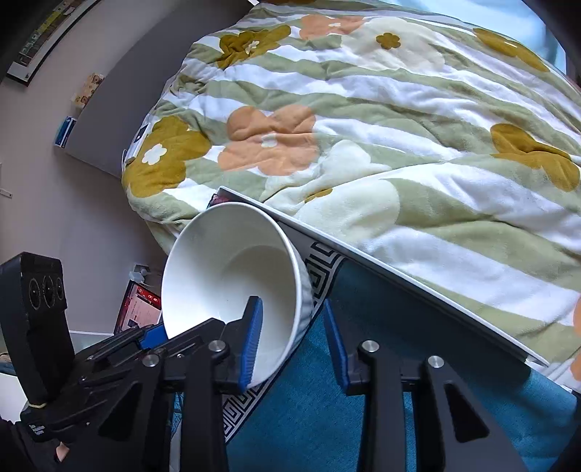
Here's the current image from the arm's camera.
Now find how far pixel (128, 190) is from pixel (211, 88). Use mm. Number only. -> 373
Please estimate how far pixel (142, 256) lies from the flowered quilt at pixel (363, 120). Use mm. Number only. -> 1081
